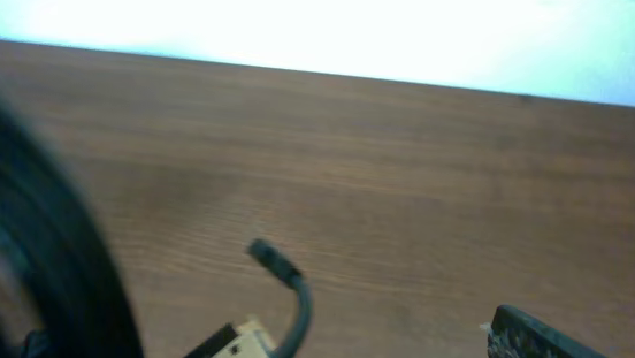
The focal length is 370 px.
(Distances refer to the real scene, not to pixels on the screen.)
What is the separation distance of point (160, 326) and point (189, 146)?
17.9 cm

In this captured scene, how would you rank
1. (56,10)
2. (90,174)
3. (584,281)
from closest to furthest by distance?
(584,281) < (90,174) < (56,10)

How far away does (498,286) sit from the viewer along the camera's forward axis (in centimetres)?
32.9

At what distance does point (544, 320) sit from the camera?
315mm

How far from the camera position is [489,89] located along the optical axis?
43.4cm

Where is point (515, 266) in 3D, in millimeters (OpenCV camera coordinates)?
(180, 79, 338)

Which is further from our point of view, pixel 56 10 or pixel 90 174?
pixel 56 10

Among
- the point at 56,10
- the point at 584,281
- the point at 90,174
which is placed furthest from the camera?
the point at 56,10

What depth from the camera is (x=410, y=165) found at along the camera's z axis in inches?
15.22

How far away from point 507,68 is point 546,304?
24.2cm

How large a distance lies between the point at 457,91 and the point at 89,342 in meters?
0.437

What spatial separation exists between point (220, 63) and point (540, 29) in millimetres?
343

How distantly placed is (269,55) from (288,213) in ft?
0.635

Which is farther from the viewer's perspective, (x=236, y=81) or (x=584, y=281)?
(x=236, y=81)

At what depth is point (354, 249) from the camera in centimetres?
34.2

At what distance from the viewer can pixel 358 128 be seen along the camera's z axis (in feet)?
1.336

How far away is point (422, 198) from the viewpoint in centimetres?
36.8

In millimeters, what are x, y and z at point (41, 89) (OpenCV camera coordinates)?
(-319, -104, 425)

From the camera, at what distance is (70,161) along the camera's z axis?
1.246ft

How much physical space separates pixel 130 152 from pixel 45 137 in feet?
0.323

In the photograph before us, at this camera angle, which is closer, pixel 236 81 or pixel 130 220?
pixel 130 220

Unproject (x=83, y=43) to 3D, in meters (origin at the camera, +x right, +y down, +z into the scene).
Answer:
(-0.289, -0.168, 0.455)

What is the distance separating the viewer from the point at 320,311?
31.5cm
